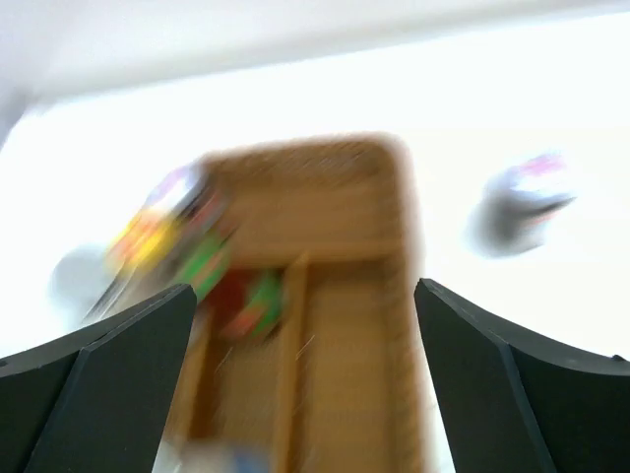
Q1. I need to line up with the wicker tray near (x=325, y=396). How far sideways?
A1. 1.3 centimetres right.

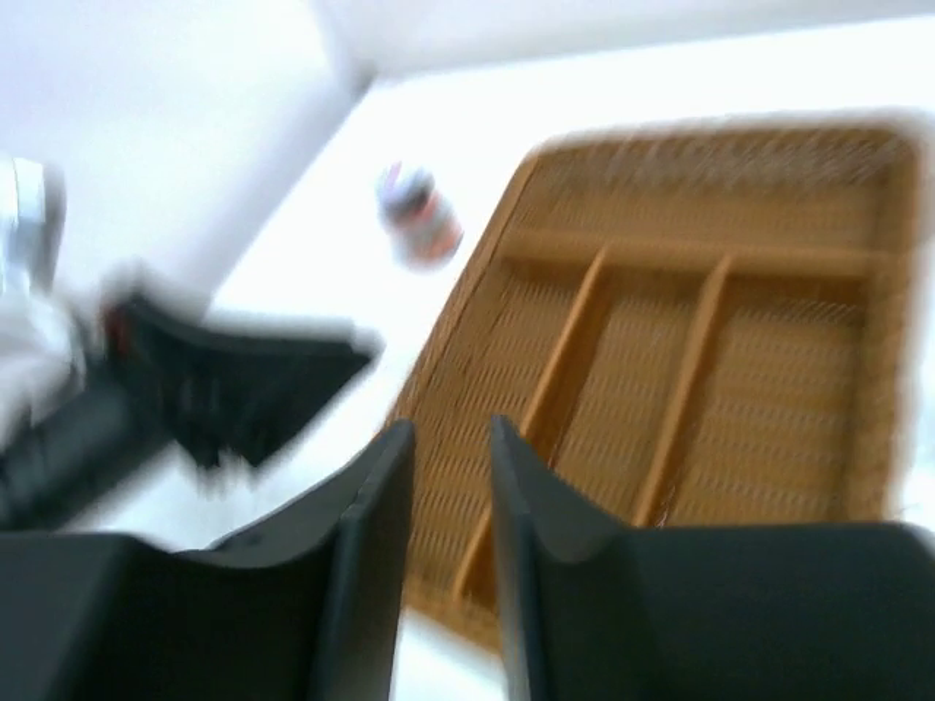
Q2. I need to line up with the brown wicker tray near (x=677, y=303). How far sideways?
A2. 15.5 centimetres right.

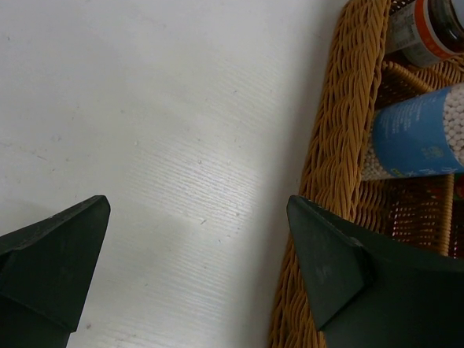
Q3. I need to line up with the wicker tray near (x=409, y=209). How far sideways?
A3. 18.5 centimetres right.

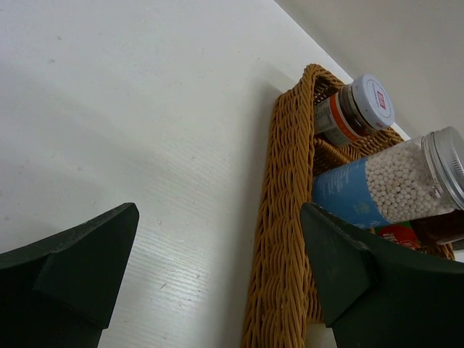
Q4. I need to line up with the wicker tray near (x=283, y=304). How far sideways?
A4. 4.4 centimetres right.

